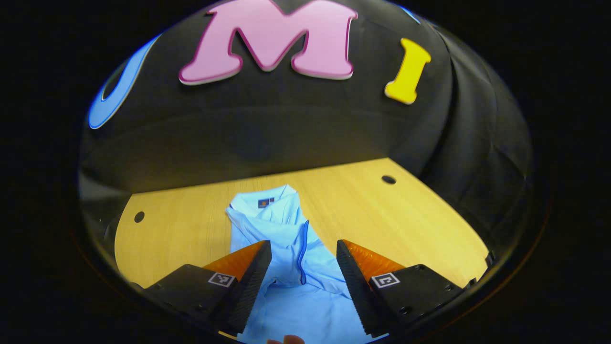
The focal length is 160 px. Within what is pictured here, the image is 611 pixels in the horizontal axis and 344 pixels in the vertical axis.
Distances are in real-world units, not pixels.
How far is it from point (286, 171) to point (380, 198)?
11.40 inches

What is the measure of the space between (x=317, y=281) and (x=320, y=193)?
0.845ft

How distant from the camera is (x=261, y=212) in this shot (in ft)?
1.06

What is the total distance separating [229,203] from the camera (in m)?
0.36

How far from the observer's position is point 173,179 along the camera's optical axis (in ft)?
1.07

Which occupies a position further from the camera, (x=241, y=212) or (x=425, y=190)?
(x=425, y=190)

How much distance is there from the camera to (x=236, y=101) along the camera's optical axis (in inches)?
9.39

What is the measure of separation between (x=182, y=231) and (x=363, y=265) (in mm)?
384

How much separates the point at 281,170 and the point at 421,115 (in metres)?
0.59

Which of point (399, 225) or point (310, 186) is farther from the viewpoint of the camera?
point (310, 186)

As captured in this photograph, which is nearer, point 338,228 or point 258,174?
point 338,228

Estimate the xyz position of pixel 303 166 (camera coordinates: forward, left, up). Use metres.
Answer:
(0.463, 0.004, 0.031)

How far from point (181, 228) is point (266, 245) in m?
0.30

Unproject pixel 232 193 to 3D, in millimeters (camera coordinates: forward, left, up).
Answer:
(389, 201, -59)

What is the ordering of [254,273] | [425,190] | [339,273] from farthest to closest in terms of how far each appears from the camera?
[425,190] → [339,273] → [254,273]

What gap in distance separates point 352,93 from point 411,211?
0.38 meters

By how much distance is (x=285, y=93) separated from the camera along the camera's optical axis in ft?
0.86

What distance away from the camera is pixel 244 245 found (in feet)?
0.79

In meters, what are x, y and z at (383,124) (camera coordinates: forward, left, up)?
(0.415, -0.248, 0.180)

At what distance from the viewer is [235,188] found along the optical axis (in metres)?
0.41

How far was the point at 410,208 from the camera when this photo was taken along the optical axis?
344mm

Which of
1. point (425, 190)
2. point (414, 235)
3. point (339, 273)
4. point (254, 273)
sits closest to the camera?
point (254, 273)

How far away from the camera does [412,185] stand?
433 mm
